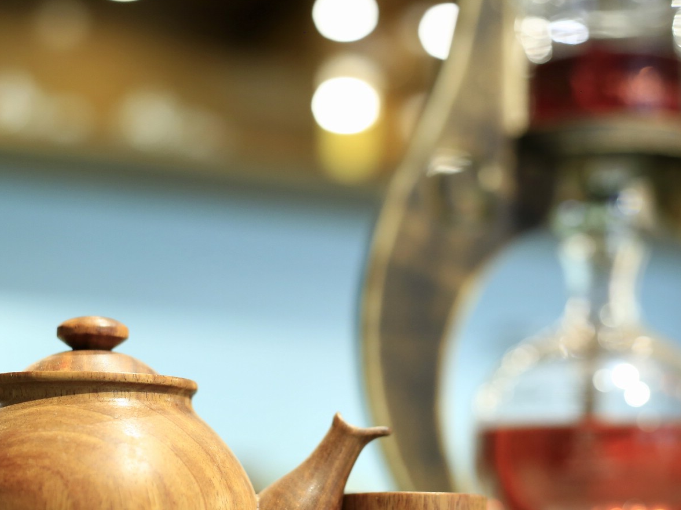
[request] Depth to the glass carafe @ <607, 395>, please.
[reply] Its depth is about 81.4 cm.
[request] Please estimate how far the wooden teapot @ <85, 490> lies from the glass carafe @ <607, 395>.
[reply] Around 35.9 cm.
